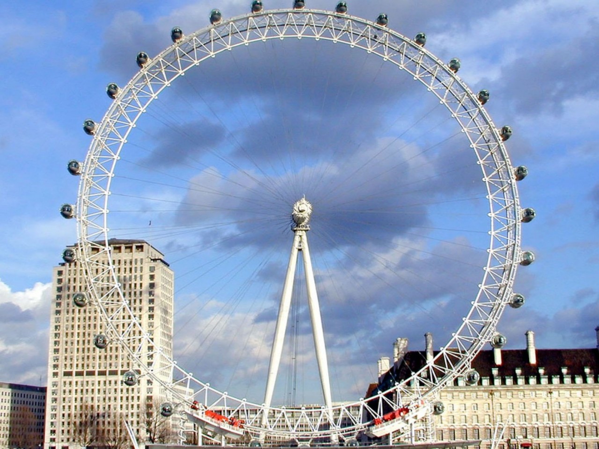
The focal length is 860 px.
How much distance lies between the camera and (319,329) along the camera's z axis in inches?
2731

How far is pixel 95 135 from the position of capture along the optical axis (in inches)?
2790

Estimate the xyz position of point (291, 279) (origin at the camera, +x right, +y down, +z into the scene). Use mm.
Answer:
(-629, 4516, 70375)

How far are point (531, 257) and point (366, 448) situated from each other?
20.4 meters

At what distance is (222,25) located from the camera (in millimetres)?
71688

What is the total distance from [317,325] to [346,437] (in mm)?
9587

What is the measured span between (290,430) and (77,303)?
19.6m

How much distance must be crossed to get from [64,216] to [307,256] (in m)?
20.0

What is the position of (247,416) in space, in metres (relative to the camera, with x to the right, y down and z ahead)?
(-4.10, 15.21, 68.56)

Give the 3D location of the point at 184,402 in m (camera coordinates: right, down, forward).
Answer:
(-9.09, 14.04, 68.12)

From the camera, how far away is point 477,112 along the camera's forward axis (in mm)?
72250

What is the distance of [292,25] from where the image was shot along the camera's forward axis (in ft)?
236

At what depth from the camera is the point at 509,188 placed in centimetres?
7200

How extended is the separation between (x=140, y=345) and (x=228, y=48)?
25.9 metres

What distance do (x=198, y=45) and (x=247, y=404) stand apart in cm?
2962

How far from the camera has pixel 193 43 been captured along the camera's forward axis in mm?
71688

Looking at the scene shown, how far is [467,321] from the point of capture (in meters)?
69.5

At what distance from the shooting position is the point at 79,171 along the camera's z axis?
70562 mm
